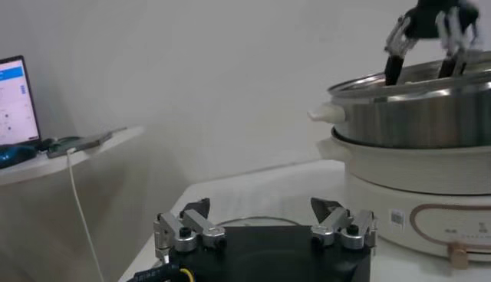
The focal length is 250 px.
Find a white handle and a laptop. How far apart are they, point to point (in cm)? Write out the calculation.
White handle: at (330, 113), depth: about 36.1 cm
Laptop: at (19, 127), depth: about 67.3 cm
Gap across the image: about 73.4 cm
Depth gap = 67.3 - 36.1 = 31.2 cm
Straight-line distance = sqrt(gap across the image^2 + depth gap^2) = sqrt(73.4^2 + 31.2^2) = 79.8 cm
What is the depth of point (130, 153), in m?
0.78
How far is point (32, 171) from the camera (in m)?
0.37
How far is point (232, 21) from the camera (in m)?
0.67
